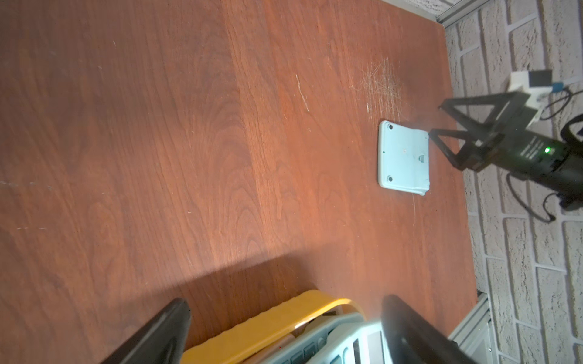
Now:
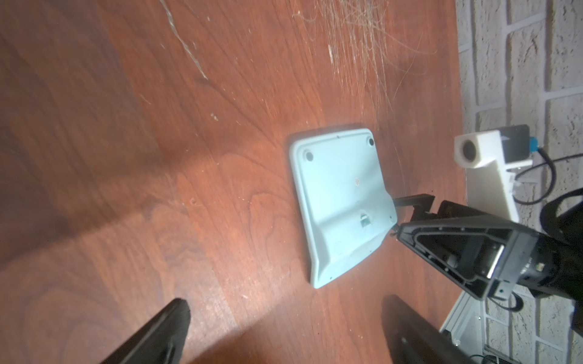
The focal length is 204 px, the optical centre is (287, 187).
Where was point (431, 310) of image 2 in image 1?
[438, 314]
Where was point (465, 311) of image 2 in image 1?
[474, 335]
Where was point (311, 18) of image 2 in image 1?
[358, 89]
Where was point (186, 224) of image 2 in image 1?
[291, 178]
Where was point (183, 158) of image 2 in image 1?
[294, 146]
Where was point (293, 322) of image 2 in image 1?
[335, 262]
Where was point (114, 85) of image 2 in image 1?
[276, 109]
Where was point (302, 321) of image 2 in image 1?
[340, 264]
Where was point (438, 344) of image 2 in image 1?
on the gripper
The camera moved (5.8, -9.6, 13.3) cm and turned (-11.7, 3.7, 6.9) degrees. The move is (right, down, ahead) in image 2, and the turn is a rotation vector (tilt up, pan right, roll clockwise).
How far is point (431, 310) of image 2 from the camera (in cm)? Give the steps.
Match in image 1: (438, 314)
Lens distortion: small, but non-square pixels can throw off triangulation
Depth ≈ 39.5 cm
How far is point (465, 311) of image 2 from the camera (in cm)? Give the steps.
Match in image 1: (474, 335)
Lens distortion: small, but non-square pixels can throw off triangulation
Depth ≈ 49.7 cm
